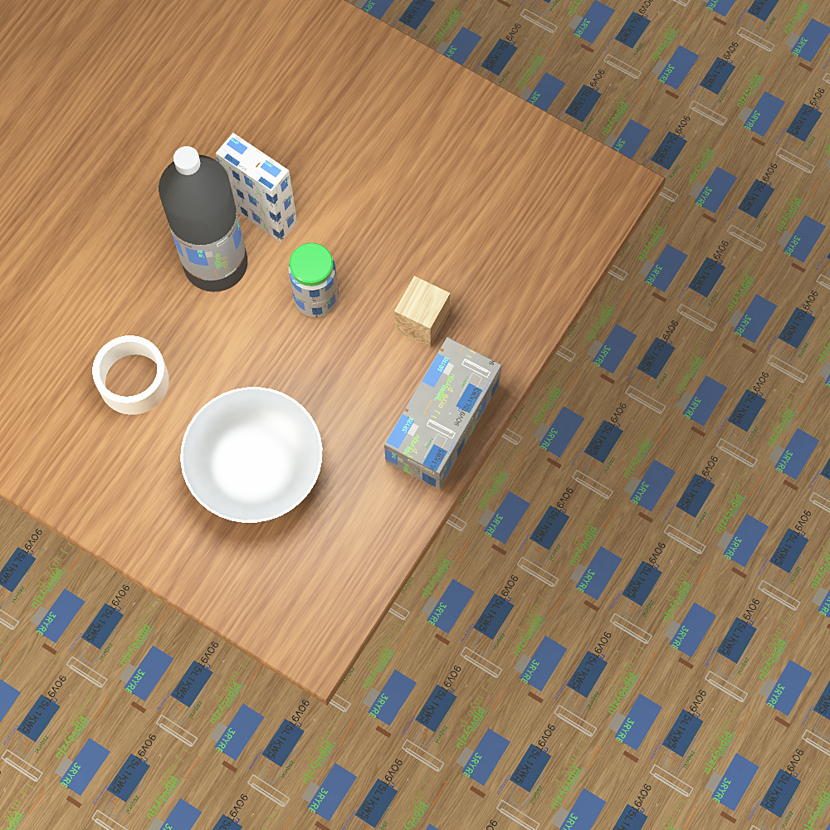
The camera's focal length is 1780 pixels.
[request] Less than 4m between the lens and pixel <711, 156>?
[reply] yep
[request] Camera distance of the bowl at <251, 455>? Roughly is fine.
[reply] about 2.3m
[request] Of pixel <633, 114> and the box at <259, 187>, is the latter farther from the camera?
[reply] nope
